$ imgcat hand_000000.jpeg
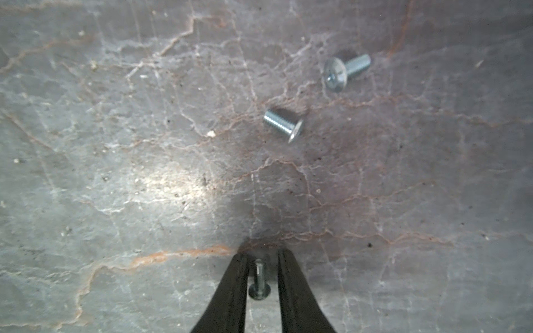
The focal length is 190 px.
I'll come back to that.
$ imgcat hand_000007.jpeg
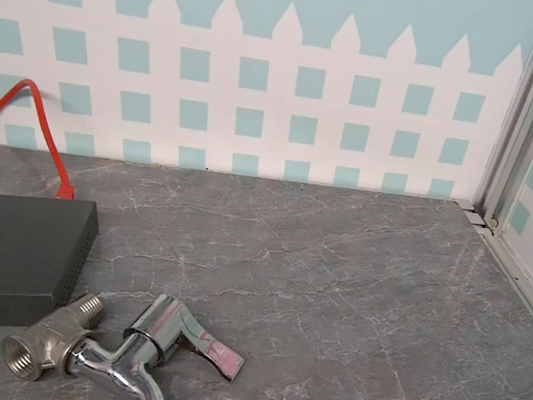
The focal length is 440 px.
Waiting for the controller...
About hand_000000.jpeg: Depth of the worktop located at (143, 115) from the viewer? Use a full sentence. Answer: From where the picture was taken, the worktop located at (143, 115) is about 79 mm away.
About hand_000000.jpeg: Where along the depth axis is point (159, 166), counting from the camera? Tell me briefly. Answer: Point (159, 166) appears at a camera distance of 85 mm.
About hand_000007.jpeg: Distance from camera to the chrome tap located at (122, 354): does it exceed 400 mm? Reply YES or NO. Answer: NO
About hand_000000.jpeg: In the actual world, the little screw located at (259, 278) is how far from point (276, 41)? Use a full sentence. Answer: The distance of the little screw located at (259, 278) from point (276, 41) is about 103 mm.
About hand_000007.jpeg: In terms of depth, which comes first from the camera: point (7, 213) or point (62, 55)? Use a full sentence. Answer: Between point (62, 55) and point (7, 213), the nearer to the camera turns out to be point (7, 213).
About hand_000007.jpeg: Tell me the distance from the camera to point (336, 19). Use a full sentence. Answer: The distance from the camera to point (336, 19) comes out to 454 mm.
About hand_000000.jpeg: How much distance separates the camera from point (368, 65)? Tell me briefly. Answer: The z-distance from the camera to point (368, 65) is 72 mm.
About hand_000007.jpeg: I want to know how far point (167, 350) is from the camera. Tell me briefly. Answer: Along the camera's viewing axis, point (167, 350) is 262 mm out.
